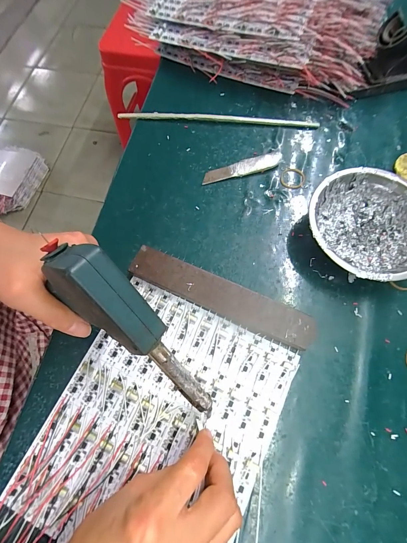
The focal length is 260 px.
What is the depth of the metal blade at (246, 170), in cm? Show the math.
Edges: (203, 179), (281, 158)
Real size ≈ 10.3 cm
Apparent size = √((281 - 203)² + (179 - 158)²) = 81 px
Distance from the camera = focal length · real size / apparent size = 260 · 10.3 / 81 = 33.1 cm
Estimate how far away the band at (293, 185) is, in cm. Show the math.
Edges: (279, 178), (304, 178)
Real size ≈ 3.2 cm
Apparent size = 304 - 279 = 25 px
Distance from the camera = focal length · real size / apparent size = 260 · 3.2 / 25 = 33.3 cm
